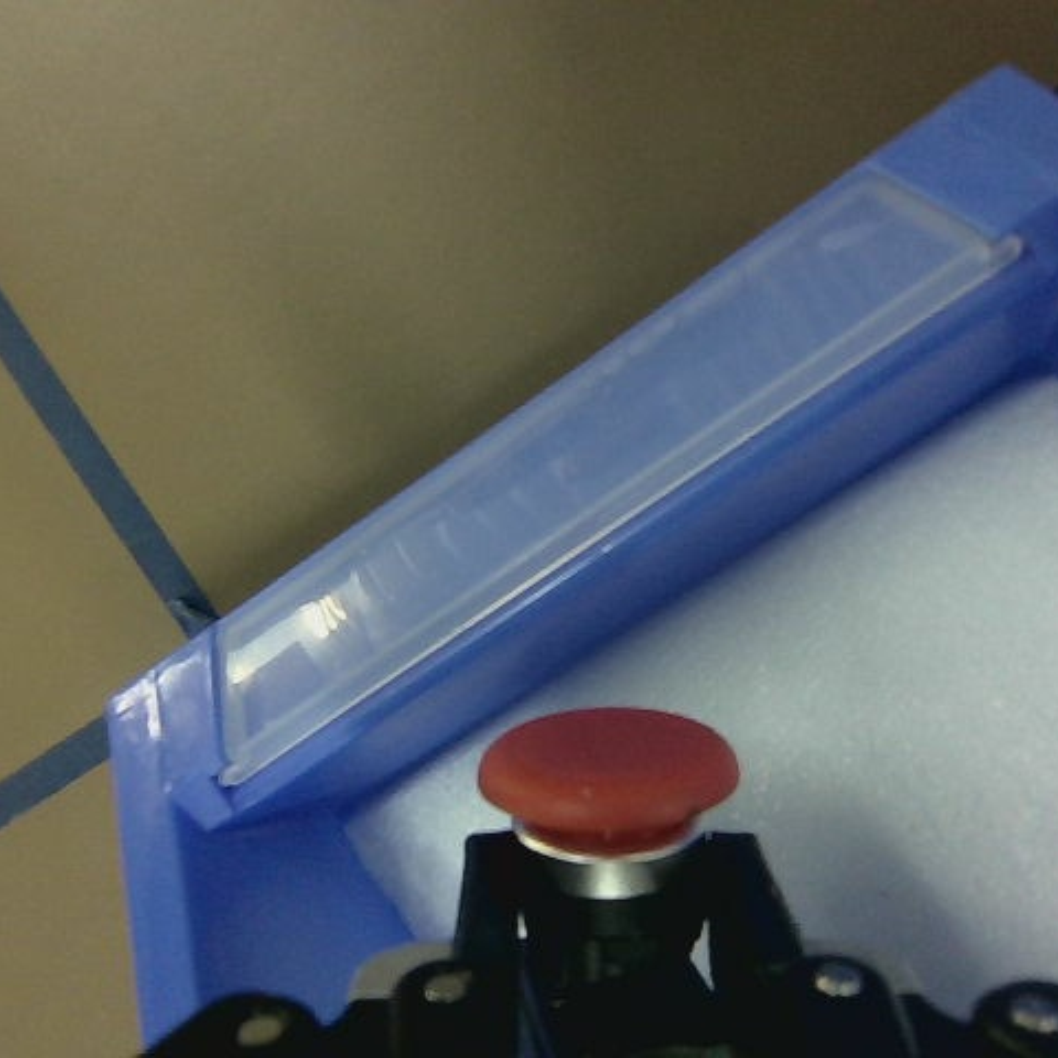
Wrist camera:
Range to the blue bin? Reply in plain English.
Close to 6.4 inches.
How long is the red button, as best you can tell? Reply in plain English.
close to 1.5 inches
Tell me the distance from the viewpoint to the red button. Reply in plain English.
About 5.6 inches.
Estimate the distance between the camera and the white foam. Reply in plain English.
I'd estimate 8.3 inches.
